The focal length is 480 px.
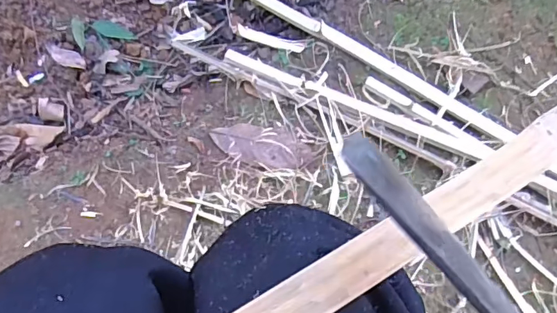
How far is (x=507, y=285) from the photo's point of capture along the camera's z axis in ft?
2.537

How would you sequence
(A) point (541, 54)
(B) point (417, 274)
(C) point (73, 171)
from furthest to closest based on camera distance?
1. (A) point (541, 54)
2. (C) point (73, 171)
3. (B) point (417, 274)

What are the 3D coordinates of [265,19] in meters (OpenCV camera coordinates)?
(-0.028, -0.289, 1.019)

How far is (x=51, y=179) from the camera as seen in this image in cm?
85.0

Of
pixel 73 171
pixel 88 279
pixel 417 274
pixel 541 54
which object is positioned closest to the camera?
pixel 88 279

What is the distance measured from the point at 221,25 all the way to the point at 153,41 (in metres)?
0.148

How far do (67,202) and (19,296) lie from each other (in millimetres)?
595

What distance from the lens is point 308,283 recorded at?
265 mm

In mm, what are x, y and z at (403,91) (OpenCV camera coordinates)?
(234, -122, 902)

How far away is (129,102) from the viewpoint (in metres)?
0.956

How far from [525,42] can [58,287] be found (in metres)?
0.987

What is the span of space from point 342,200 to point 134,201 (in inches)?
13.76

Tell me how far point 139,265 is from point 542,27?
0.973 metres

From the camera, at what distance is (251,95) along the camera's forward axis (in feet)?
3.029

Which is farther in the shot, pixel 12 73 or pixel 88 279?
pixel 12 73

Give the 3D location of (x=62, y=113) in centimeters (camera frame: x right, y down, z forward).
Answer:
(-41.3, -8.2, 92.4)

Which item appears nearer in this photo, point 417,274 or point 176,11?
point 417,274

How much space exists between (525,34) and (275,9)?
50.8 cm

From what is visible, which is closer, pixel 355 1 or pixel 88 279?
pixel 88 279

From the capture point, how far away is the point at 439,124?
2.859 ft

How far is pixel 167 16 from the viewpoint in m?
1.023

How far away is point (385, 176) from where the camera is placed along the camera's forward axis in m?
0.184

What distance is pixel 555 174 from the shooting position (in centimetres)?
82.4
